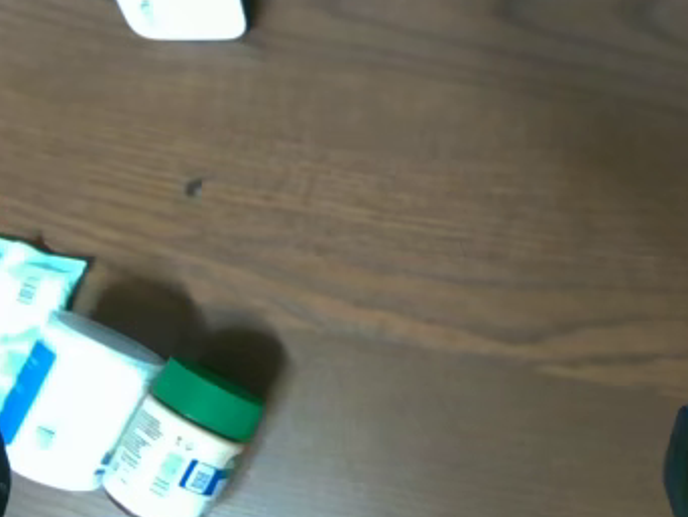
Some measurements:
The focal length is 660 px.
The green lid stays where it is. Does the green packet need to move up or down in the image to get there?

down

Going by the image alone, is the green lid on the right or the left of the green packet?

right

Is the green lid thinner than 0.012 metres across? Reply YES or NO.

NO

